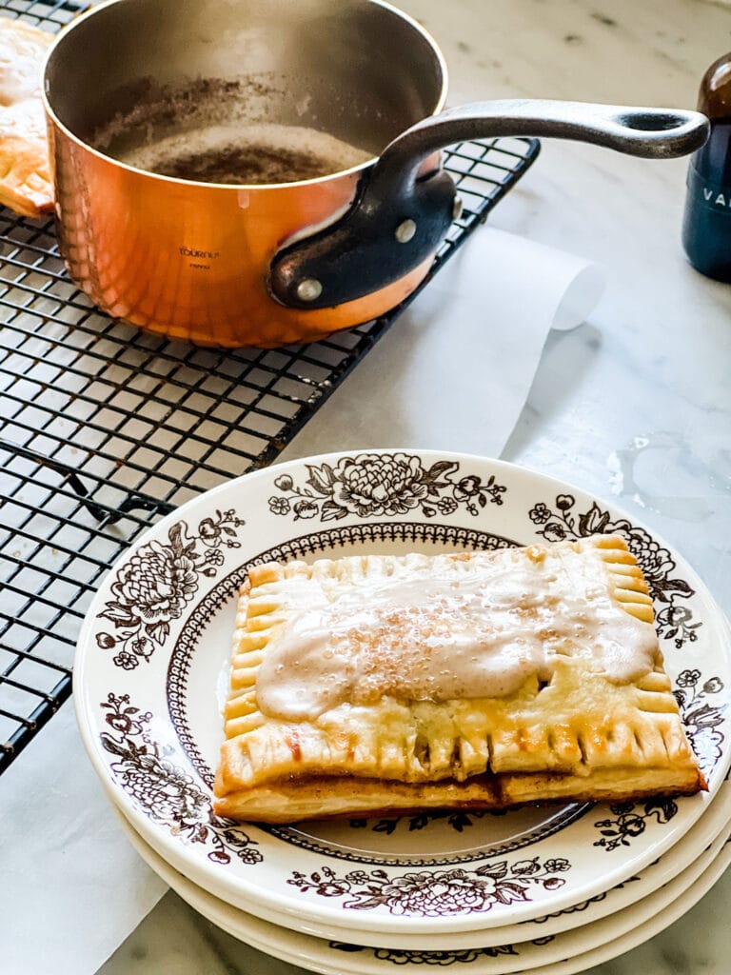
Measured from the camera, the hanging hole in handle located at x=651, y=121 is 585 mm away.
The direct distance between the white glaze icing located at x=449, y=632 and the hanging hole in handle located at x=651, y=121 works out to 177 mm.
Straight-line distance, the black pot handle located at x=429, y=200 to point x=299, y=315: 62 mm.
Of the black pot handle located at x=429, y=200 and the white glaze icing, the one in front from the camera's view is the white glaze icing.
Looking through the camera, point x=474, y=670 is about 528 mm away.
